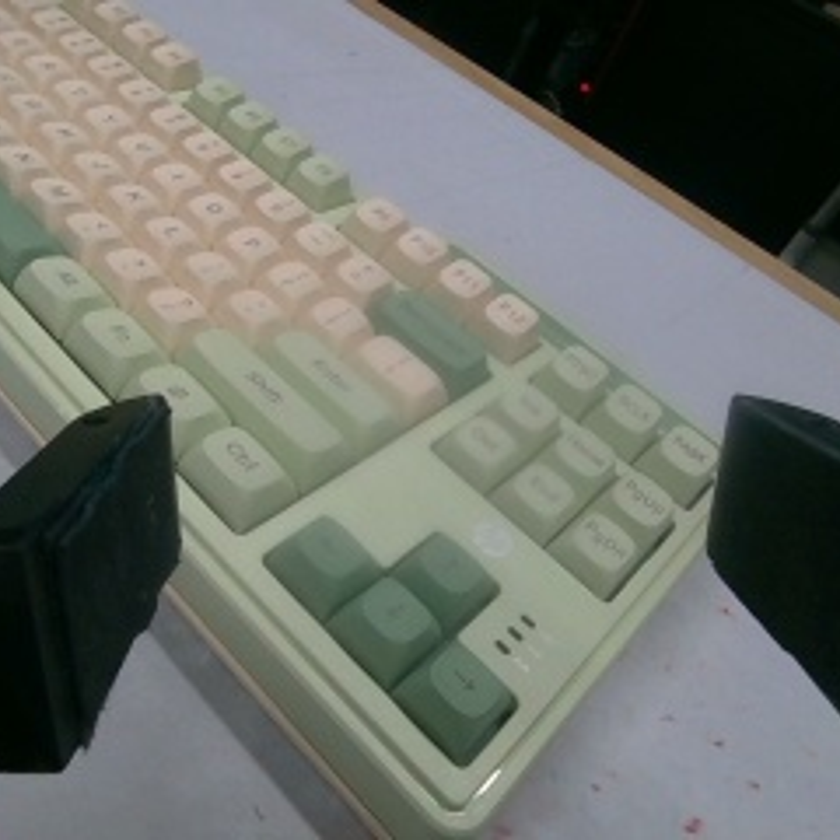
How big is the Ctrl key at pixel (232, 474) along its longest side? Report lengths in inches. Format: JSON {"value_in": 0.9}
